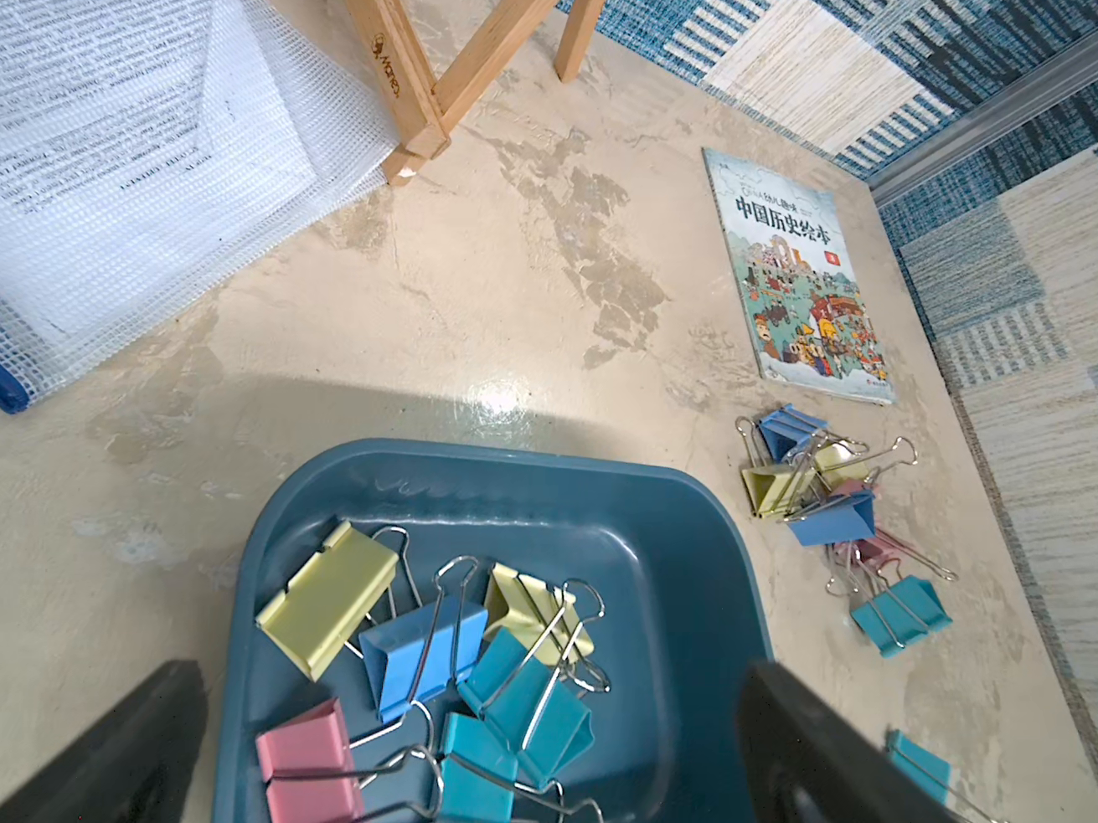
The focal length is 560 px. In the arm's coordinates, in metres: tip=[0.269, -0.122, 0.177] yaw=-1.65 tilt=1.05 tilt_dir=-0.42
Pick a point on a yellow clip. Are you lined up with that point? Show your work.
Yellow clip: pixel (311, 616)
Going straight down, the gripper lands at: (275, 687)
Error right in the image ≈ 0.006 m
Error up in the image ≈ 0.023 m
Image right, in the arm's axes = (cos(yaw), sin(yaw)) = (cos(-1.65), sin(-1.65)) = (-0.079, -0.997)
Image up, in the arm's axes = (-sin(yaw), cos(yaw)) = (0.997, -0.079)
Move = error right × image right + error up × image up = 0.006 × (-0.079, -0.997) + 0.023 × (0.997, -0.079) = (0.022, -0.008) m
Target = tip + move = (0.269, -0.122) + (0.022, -0.008) = (0.291, -0.130) m
Distance to move = √(0.022² + (-0.008)²) = 0.023 m
Lined up (within 0.02 m)? 0.023 ≥ 0.02, so no
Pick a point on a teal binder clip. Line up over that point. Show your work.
Teal binder clip: pixel (518, 696)
Going straight down, the gripper lands at: (275, 687)
Error right in the image ≈ 0.093 m
Error up in the image ≈ -0.004 m
Image right, in the arm's axes = (cos(yaw), sin(yaw)) = (cos(-1.65), sin(-1.65)) = (-0.079, -0.997)
Image up, in the arm's axes = (-sin(yaw), cos(yaw)) = (0.997, -0.079)
Move = error right × image right + error up × image up = 0.093 × (-0.079, -0.997) + (-0.004) × (0.997, -0.079) = (-0.011, -0.092) m
Target = tip + move = (0.269, -0.122) + (-0.011, -0.092) = (0.258, -0.214) m
Distance to move = √((-0.011)² + (-0.092)²) = 0.093 m
Lined up before the move (within 0.02 m)? 0.093 ≥ 0.02, so no
